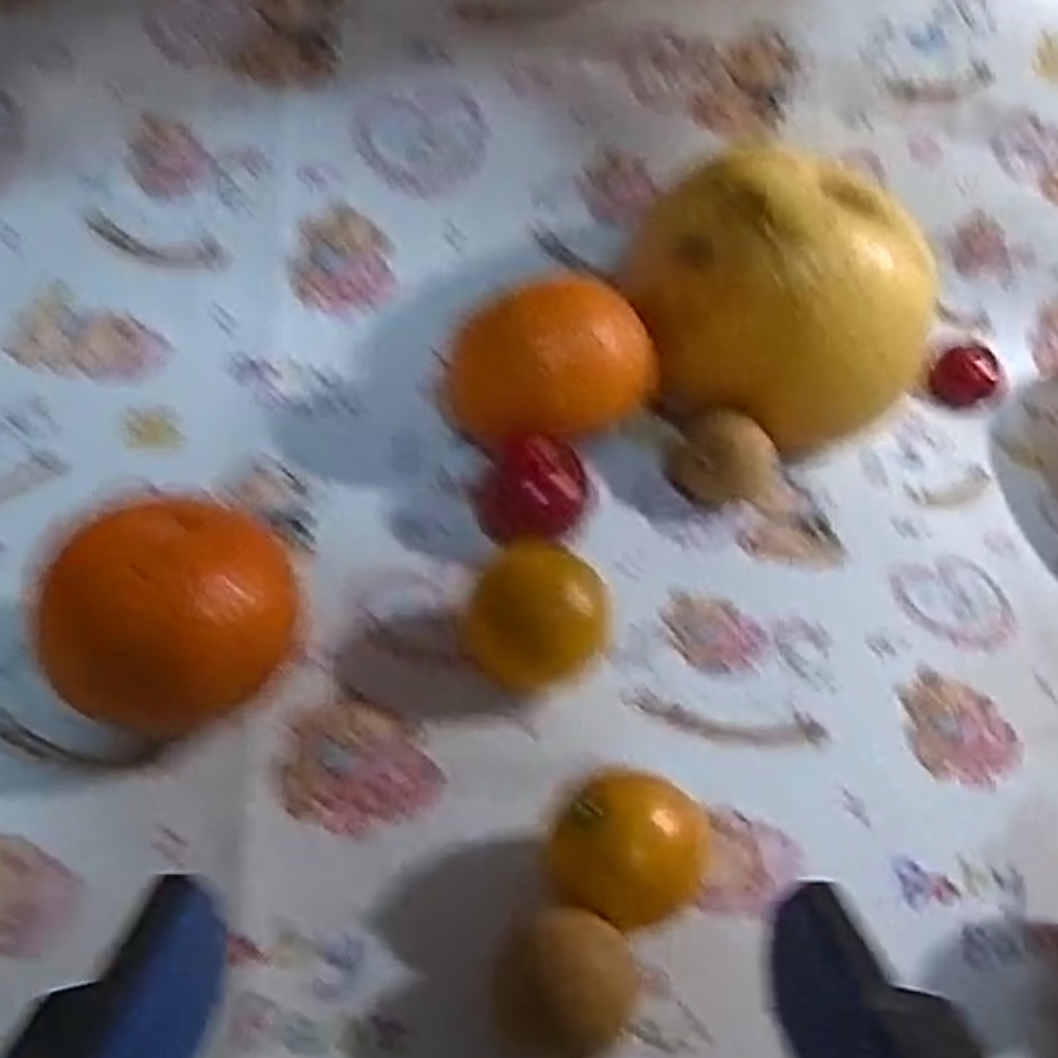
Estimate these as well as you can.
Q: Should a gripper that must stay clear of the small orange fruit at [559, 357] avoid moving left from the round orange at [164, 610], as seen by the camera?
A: No
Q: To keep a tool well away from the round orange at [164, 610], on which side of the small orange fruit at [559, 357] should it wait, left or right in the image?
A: Right
